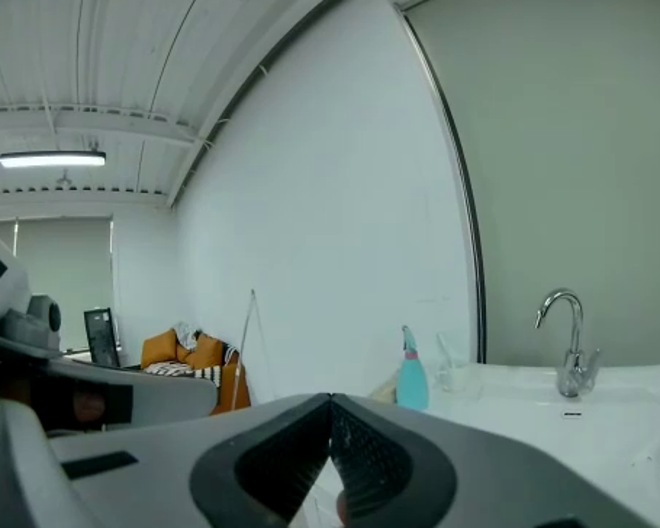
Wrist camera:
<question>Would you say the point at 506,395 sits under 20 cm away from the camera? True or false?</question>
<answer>False.</answer>
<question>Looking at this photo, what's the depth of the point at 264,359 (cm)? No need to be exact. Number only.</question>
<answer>129</answer>
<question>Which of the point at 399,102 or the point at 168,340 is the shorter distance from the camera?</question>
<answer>point at 399,102</answer>
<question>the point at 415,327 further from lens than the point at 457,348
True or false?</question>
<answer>True.</answer>
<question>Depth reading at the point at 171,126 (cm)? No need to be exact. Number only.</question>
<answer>180</answer>
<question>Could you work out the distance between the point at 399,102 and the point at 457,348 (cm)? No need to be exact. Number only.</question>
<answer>85</answer>
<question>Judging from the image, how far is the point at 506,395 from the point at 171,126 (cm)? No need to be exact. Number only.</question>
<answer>300</answer>
